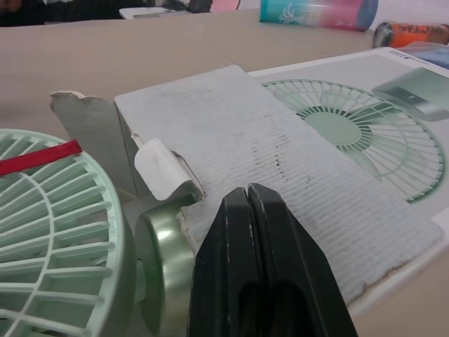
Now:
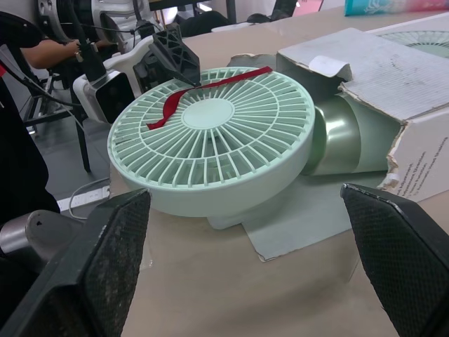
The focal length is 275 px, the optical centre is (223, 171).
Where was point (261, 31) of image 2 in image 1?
[162, 26]
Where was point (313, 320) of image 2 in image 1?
out of view
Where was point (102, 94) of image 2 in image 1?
out of view
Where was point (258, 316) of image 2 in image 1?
out of view
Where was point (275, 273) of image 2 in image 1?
out of view
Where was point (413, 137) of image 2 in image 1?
out of view
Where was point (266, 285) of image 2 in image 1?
out of view
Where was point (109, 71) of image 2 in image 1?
out of view
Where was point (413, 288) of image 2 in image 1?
on the gripper
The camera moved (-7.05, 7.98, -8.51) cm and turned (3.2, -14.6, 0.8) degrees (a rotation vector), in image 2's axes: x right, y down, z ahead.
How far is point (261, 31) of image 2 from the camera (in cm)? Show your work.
Same point in image 1: (162, 26)
Lens distortion: small
Without the rotation = (162, 26) rotated by (-3.2, 14.6, -0.8) degrees = (232, 49)
Shift in x = 232 - 261 = -29 px
Pixels from centre = 232 - 223 = 9 px
Depth = (focal length * move right - pixels from centre * move ahead) / shift = (275 * (-7.05) - 9 * (-8.51)) / (-29) = (-1938.75 - (-76.59)) / (-29) = -1862.16 / (-29) = 64.2 cm
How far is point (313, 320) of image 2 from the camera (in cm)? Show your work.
Same point in image 1: out of view, so can't triangulate
Depth by eye: about 15.3 cm
